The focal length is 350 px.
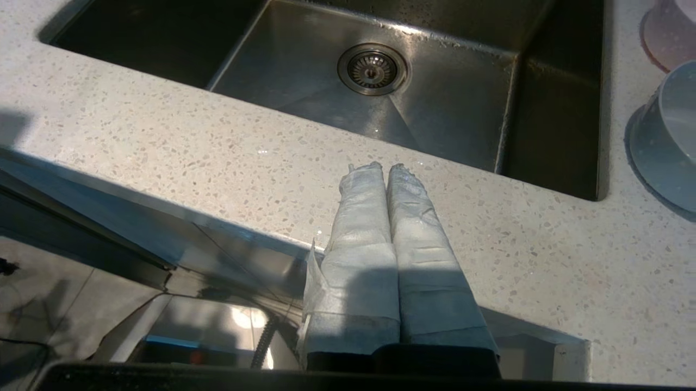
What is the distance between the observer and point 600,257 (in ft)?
0.79

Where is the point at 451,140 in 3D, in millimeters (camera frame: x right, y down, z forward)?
(163, -91, 562)

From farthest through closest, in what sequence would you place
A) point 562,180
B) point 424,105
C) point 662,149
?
point 424,105, point 562,180, point 662,149

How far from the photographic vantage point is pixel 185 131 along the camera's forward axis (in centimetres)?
27.8

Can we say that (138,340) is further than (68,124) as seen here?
Yes

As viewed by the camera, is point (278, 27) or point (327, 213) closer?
point (327, 213)

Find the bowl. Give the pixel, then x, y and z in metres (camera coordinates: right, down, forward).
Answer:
(666,142), at (0.213, -0.037, 0.233)

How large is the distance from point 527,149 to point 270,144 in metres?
0.35

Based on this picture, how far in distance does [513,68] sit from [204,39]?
1.732 ft

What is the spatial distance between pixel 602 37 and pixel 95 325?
1.35m

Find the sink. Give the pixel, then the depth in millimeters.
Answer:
[446, 125], 575 millimeters

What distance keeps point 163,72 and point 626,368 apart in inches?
22.83

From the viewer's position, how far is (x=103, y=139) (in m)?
0.27

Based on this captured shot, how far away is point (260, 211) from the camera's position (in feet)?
0.82

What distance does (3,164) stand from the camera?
0.31 m

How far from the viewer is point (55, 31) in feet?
1.11

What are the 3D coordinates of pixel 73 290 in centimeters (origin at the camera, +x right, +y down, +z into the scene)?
(-86.9, 29.1, 108.8)

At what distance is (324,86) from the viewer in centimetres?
60.4

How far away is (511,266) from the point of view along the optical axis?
237 millimetres
